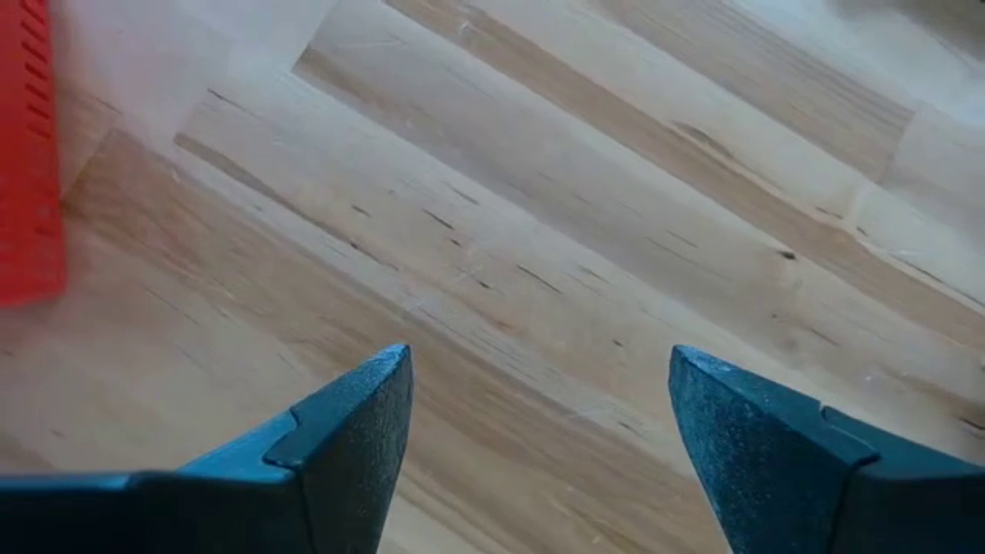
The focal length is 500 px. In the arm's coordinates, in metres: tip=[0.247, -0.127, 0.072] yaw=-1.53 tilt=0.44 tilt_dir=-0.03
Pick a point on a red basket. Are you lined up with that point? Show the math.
Red basket: at (33, 239)
Going straight down, the gripper lands at: (522, 343)
Gap right in the image ≈ -0.164 m
Gap up in the image ≈ 0.036 m
Image right, in the arm's axes = (cos(yaw), sin(yaw)) = (cos(-1.53), sin(-1.53)) = (0.041, -0.999)
Image up, in the arm's axes = (-sin(yaw), cos(yaw)) = (0.999, 0.041)
Move = gap right · image right + gap up · image up = -0.164 · (0.041, -0.999) + 0.036 · (0.999, 0.041) = (0.029, 0.165) m
Target = tip + move = (0.247, -0.127) + (0.029, 0.165) = (0.276, 0.038) m
Length of the move = √(0.029² + 0.165²) = 0.168 m
Lined up (within 0.02 m)? 0.168 ≥ 0.02, so no
